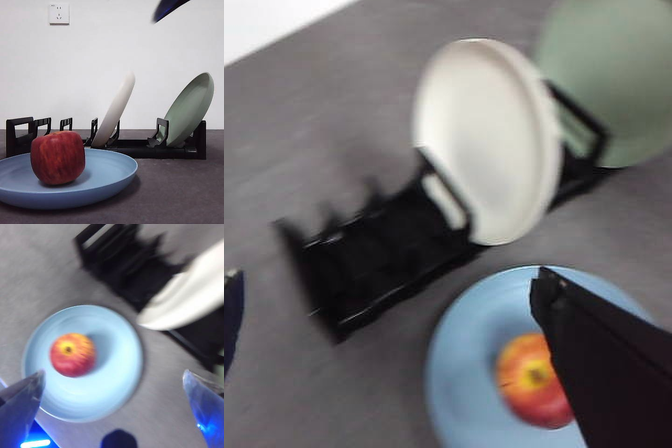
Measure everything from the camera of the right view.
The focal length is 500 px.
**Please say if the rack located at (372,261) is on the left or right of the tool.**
Left

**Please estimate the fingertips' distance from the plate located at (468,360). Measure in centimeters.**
36.7 centimeters

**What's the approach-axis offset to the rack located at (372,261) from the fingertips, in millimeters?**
358 millimeters

